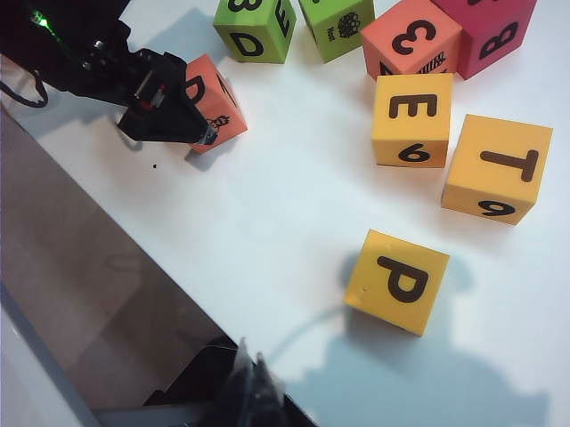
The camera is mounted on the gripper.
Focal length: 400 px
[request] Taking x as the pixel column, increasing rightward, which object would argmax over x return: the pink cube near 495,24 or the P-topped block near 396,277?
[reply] the pink cube
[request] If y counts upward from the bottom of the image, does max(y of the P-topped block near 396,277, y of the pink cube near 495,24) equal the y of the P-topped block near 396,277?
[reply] no
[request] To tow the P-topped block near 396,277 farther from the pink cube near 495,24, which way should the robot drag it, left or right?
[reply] left
